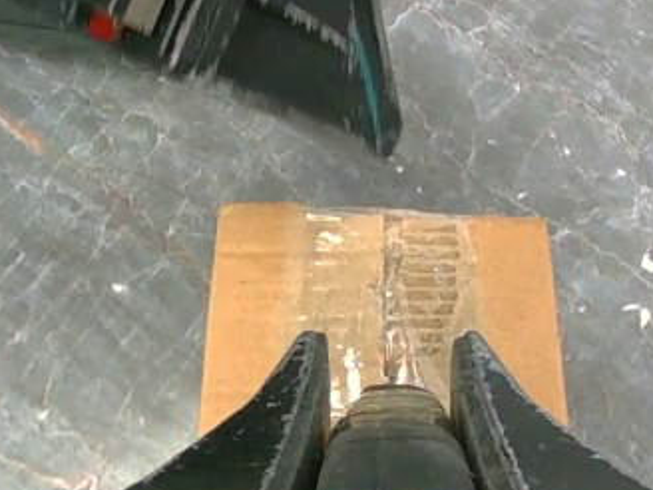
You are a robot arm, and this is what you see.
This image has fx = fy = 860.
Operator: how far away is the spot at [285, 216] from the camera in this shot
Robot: Somewhere near 25.0 centimetres.
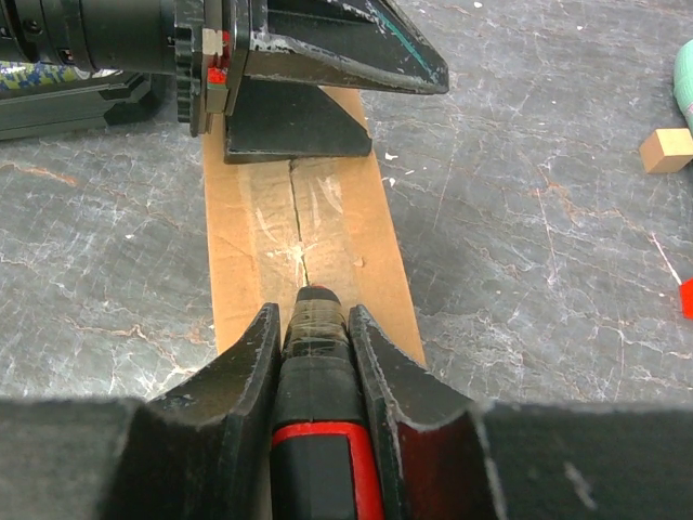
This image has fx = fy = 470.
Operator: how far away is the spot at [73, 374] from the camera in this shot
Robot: Somewhere near 33.3 centimetres.
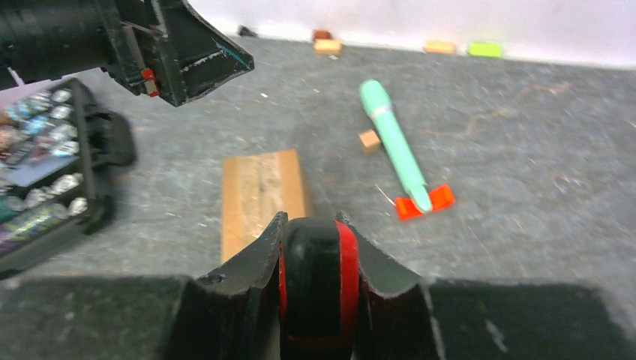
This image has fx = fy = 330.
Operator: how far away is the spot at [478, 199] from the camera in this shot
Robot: Somewhere near 46.1 centimetres.
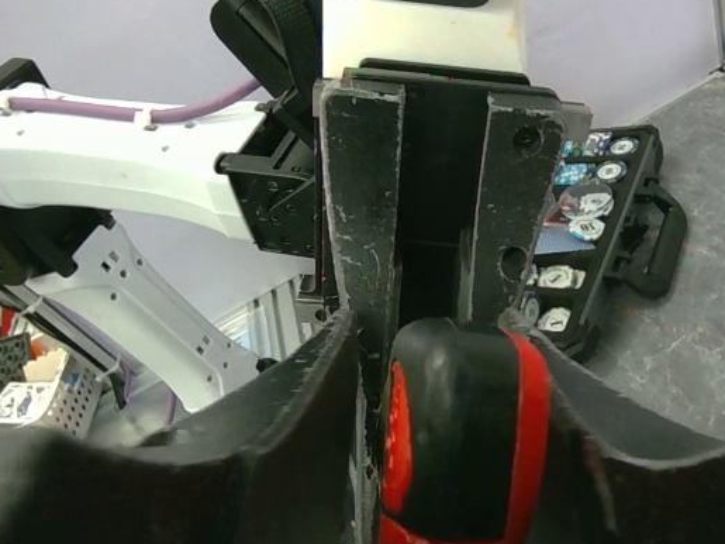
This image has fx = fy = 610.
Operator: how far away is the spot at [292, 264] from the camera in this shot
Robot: Somewhere near 91.3 centimetres.
